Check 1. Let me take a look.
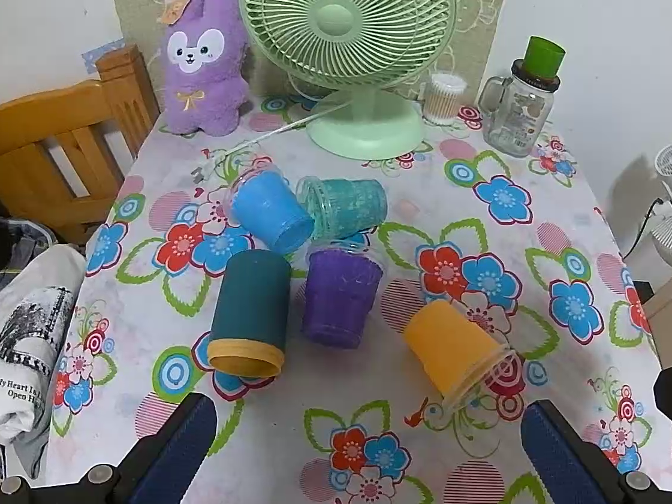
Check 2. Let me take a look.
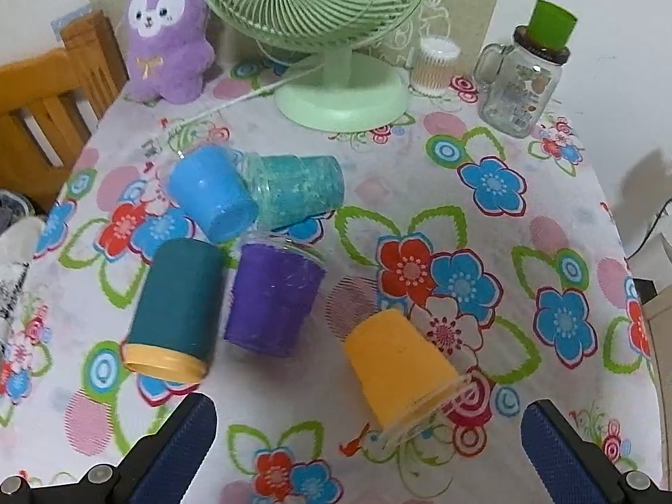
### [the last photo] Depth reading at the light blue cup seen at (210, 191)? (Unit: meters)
The camera is 0.286m from the light blue cup seen at (210, 191).

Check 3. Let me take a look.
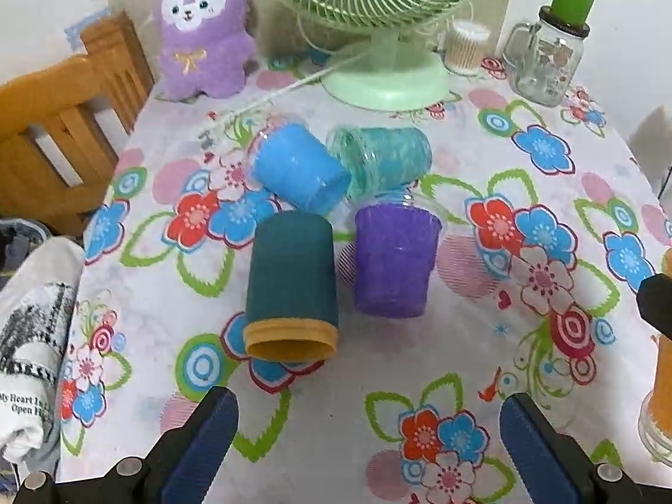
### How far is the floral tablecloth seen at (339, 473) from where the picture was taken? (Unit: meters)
Looks like 0.244m.

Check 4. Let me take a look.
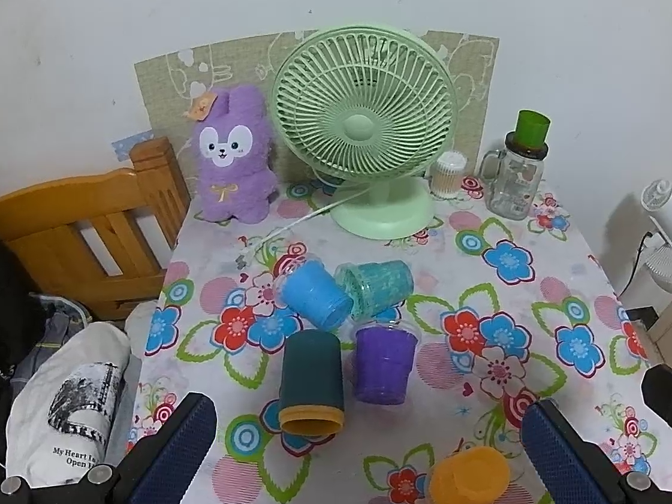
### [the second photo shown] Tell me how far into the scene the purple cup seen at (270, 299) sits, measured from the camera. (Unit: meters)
I'd estimate 0.248m.

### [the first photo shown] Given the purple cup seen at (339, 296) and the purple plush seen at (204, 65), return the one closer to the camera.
The purple cup is closest.

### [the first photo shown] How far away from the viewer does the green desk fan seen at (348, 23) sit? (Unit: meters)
The green desk fan seen at (348, 23) sits about 0.272m away.

